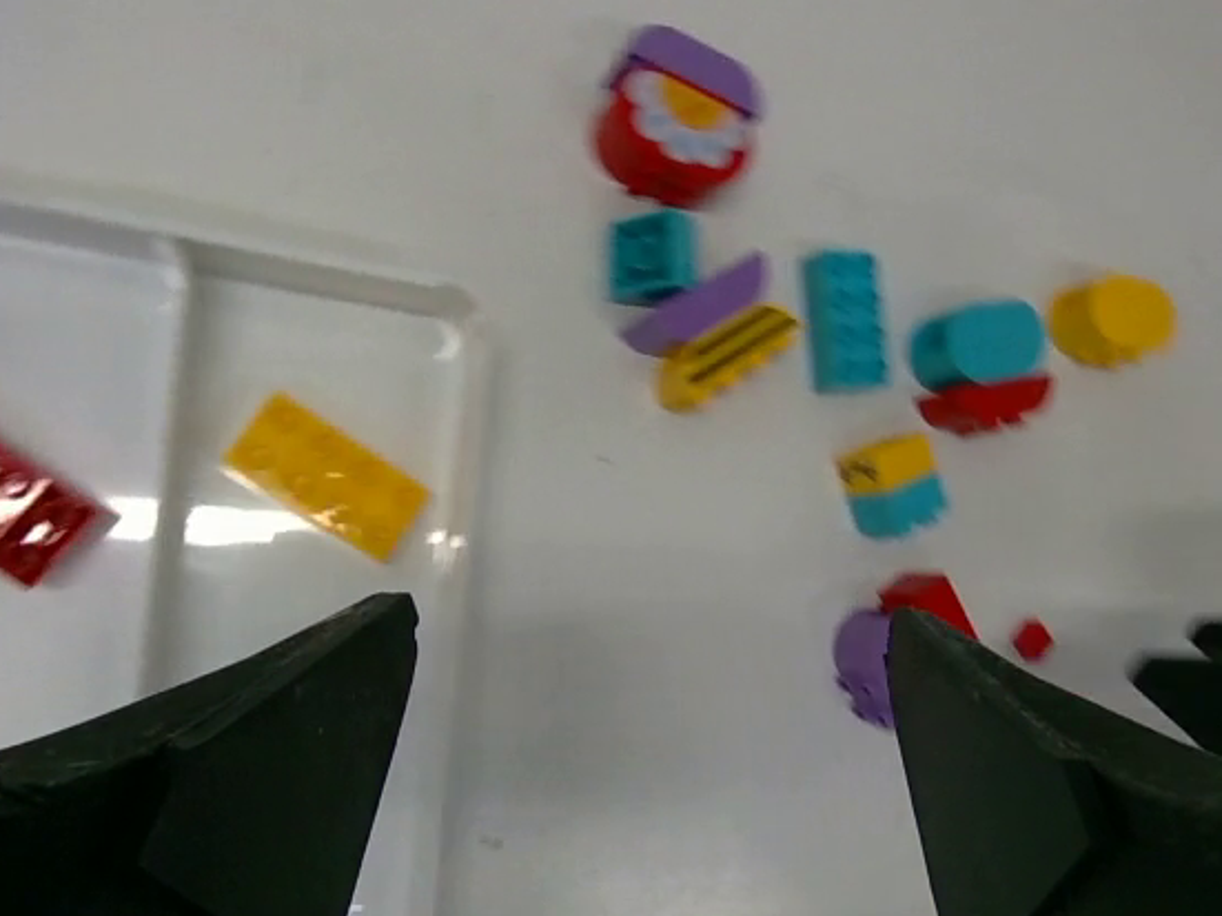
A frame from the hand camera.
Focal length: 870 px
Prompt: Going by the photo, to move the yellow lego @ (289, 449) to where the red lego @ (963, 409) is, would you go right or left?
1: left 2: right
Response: 2

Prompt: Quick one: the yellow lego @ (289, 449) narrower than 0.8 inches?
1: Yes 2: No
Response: 2

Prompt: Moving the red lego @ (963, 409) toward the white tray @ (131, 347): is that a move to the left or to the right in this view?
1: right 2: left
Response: 2

